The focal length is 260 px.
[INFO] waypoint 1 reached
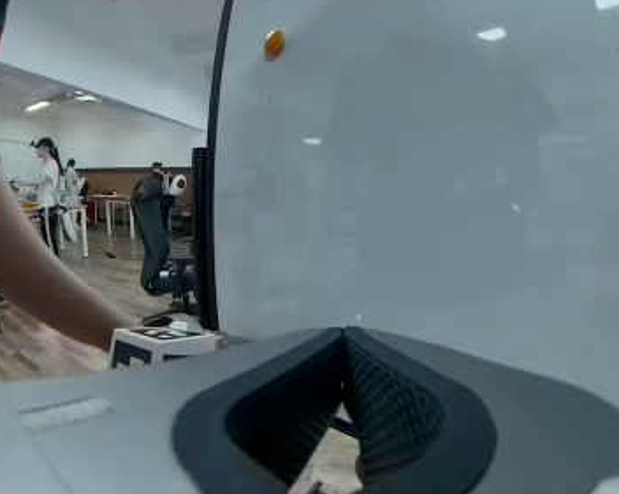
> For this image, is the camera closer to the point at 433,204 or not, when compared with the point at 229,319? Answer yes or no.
Yes.
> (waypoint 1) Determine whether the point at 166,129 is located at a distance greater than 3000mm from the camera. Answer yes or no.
Yes.
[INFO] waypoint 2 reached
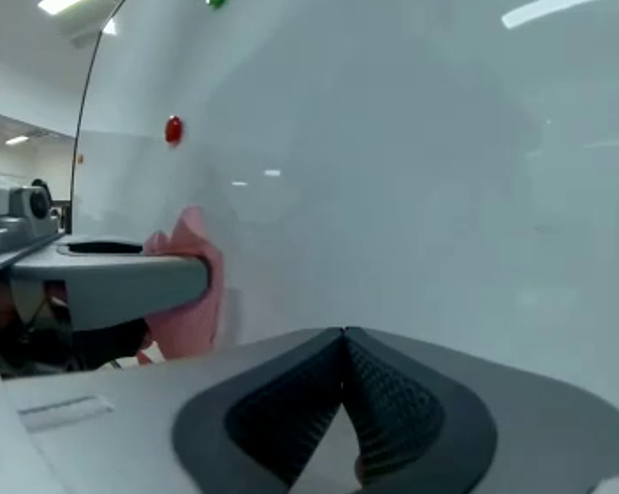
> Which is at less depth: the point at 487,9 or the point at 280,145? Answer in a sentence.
When the point at 487,9 and the point at 280,145 are compared by distance to the camera, the closer is the point at 487,9.
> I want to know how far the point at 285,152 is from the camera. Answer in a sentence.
Looking through the camera, the point at 285,152 is about 204mm away.
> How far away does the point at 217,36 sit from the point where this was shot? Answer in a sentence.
The range from the camera to the point at 217,36 is 247mm.
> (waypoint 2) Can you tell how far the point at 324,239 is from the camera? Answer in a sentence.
The range from the camera to the point at 324,239 is 192mm.
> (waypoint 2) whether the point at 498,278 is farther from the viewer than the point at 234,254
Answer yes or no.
No.
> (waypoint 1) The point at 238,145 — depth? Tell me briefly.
From the lens, the point at 238,145 is about 312mm away.
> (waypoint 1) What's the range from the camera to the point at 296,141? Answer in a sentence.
From where the picture was taken, the point at 296,141 is about 256mm away.
